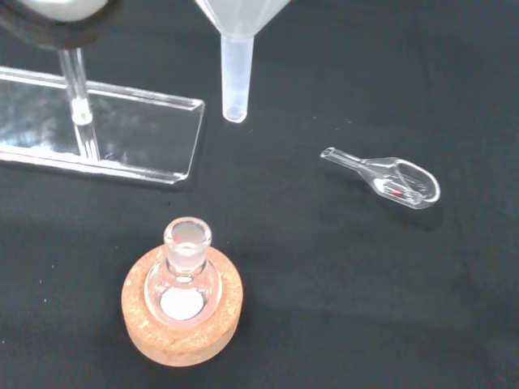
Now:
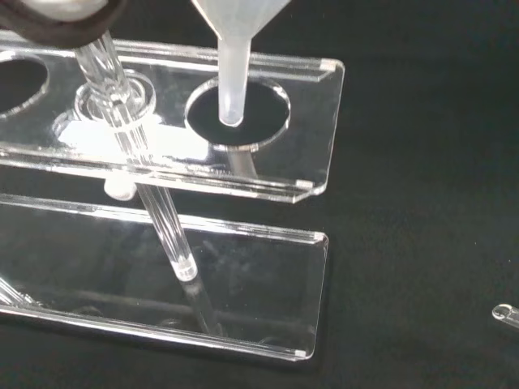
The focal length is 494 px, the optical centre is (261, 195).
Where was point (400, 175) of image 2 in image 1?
[264, 71]
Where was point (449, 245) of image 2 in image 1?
[296, 117]
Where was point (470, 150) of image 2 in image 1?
[317, 60]
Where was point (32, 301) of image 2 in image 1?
out of view
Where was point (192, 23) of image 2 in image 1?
out of view
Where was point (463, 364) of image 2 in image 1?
[298, 187]
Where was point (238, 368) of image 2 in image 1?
[124, 185]
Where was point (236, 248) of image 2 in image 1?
[126, 107]
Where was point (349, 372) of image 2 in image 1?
[214, 190]
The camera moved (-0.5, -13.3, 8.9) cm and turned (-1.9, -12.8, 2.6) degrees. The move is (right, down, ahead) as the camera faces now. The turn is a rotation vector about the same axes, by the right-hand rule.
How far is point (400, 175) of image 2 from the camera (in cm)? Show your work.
Same point in image 1: (264, 71)
Lens distortion: small
Without the rotation = (264, 71) rotated by (1.9, 12.8, -2.6) degrees = (371, 47)
Disparity in y = 47 − 175 = -128 px
Pixels from centre = 47 − 195 = -148 px
Depth = (focal length × move down − pixels from centre × move ahead) / disparity = (494 × (-13.3) − (-148) × 8.9) / (-128) = (-6570.2 − (-1317.2)) / (-128) = -5253 / (-128) = 41.0 cm
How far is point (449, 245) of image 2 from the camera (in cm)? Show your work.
Same point in image 1: (296, 117)
Lens distortion: small
Without the rotation = (296, 117) rotated by (1.9, 12.8, -2.6) degrees = (407, 92)
Disparity in y = 92 − 245 = -153 px
Pixels from centre = 92 − 195 = -103 px
Depth = (focal length × move down − pixels from centre × move ahead) / disparity = (494 × (-13.3) − (-103) × 8.9) / (-153) = (-6570.2 − (-916.7)) / (-153) = -5653.5 / (-153) = 37.0 cm
